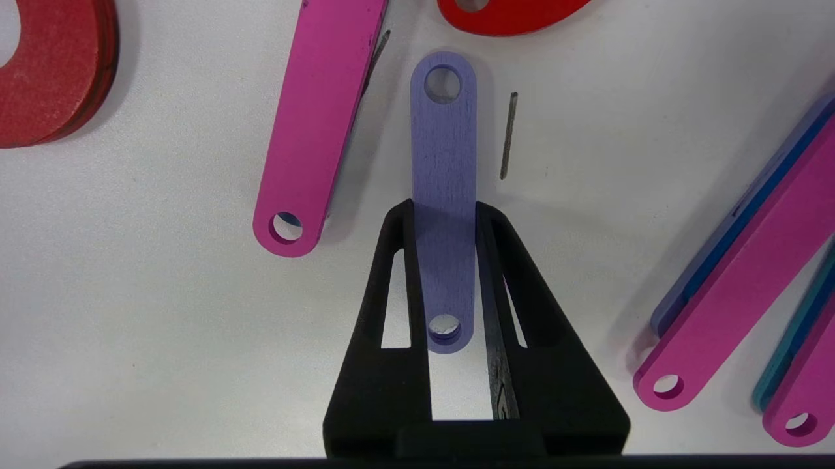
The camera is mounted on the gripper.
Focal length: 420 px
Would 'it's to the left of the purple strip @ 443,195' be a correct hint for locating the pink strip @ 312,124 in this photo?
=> yes
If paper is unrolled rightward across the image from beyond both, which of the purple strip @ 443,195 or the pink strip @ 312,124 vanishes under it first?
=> the pink strip
